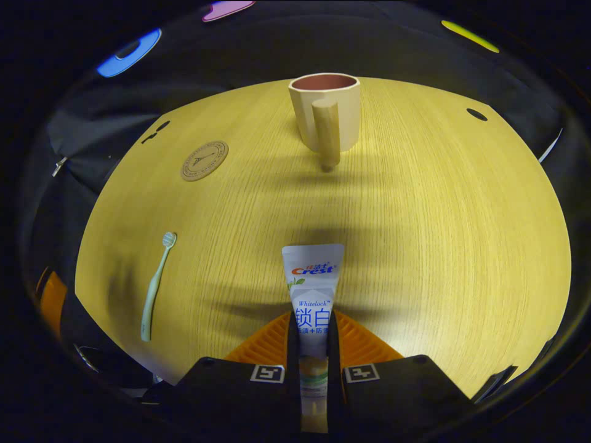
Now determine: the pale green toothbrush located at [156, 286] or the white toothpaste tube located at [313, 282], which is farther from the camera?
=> the pale green toothbrush
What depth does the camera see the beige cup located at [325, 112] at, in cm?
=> 14.0 centimetres
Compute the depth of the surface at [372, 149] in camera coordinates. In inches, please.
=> 8.9 inches
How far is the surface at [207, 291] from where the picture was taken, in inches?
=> 7.4 inches
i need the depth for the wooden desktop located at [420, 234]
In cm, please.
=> 16.6 centimetres
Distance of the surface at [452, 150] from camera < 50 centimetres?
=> yes
